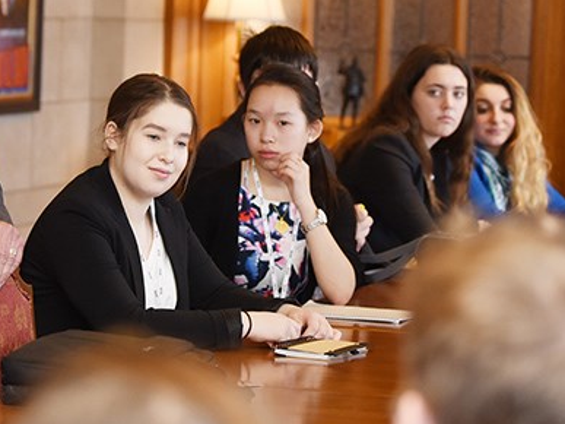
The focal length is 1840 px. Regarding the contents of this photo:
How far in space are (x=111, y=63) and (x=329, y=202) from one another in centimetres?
307

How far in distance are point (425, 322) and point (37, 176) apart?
20.2 ft

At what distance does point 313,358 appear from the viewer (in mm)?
3628

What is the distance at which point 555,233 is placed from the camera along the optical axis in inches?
51.1

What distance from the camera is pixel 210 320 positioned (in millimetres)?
3642

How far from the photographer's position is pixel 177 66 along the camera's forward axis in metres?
7.61

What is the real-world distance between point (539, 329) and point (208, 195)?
3.32 metres

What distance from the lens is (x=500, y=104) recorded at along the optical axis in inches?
227

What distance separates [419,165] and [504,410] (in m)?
4.17

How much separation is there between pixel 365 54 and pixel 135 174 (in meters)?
3.94

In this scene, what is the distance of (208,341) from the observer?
12.0ft

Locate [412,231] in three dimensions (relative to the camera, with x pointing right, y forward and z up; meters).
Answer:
(0.37, 5.28, -0.06)

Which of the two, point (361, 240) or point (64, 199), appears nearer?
point (64, 199)

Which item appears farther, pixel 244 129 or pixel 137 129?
pixel 244 129

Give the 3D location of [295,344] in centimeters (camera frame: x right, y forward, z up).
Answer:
(3, 372, -27)

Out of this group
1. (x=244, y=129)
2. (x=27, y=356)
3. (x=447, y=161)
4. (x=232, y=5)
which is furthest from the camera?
(x=232, y=5)

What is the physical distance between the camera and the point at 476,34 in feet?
24.7

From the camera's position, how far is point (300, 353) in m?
3.64

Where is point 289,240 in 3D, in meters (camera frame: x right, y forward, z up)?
(0.02, 4.52, -0.07)

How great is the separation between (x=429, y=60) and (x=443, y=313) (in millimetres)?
4182

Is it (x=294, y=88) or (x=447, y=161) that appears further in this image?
(x=447, y=161)

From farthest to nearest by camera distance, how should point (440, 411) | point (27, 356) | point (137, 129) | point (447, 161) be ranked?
point (447, 161), point (137, 129), point (27, 356), point (440, 411)

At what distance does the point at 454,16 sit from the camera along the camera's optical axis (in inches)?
296
